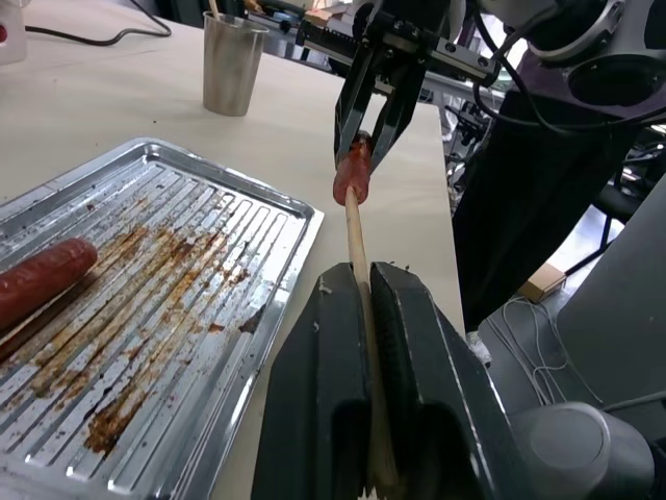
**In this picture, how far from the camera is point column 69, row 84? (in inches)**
14.8in.

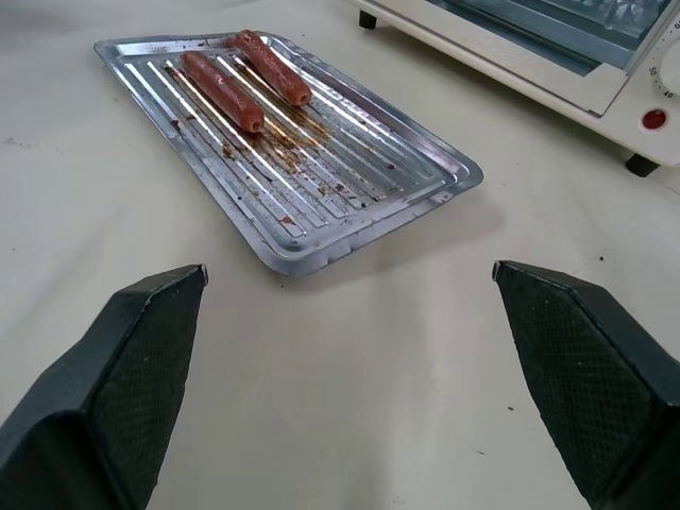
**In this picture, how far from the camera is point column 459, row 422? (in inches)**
5.9in.

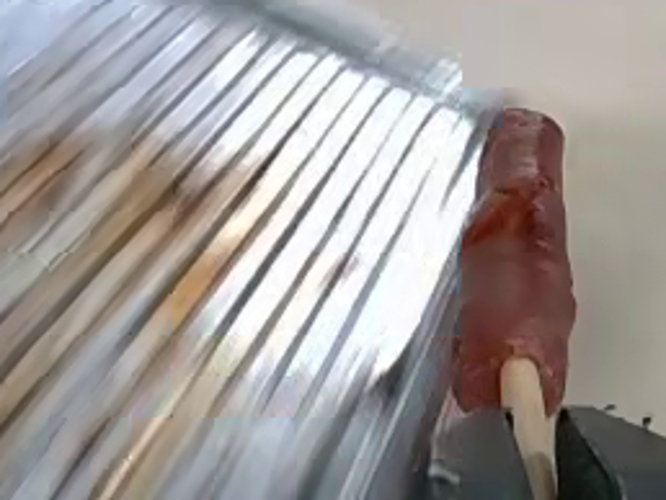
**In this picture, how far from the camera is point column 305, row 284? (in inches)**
7.7in.

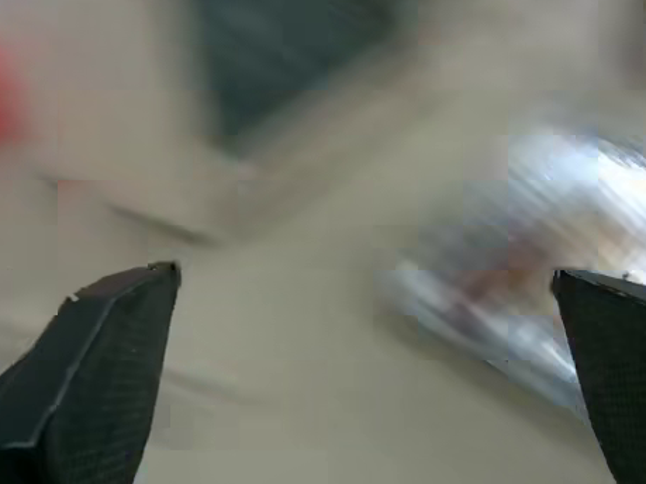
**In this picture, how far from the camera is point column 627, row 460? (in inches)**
3.1in.

